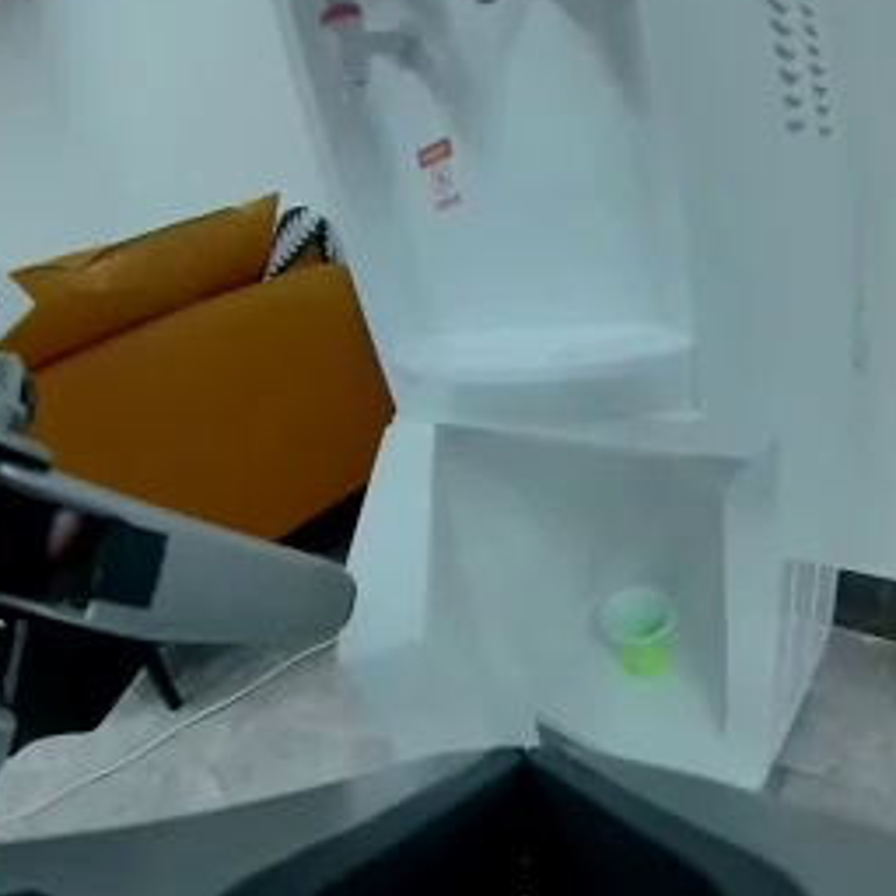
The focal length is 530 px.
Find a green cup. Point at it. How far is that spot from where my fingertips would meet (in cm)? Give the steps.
Where the fingertips would meet: at (489, 742), depth ≈ 10.7 cm
Green cup: at (638, 617), depth ≈ 51.9 cm
Forward = object depth − fingertip depth = 51.9 − 10.7 = 41.2 cm
Right of the fingertips ≈ 12.4 cm
Down from the fingertips ≈ 7.2 cm
Straight-line distance = √(forward² + right² + down²) = √(41.2² + 12.4² + 7.2²) = 43.6 cm
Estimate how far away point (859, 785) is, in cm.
43.1
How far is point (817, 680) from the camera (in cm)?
54.2
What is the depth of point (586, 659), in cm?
56.6
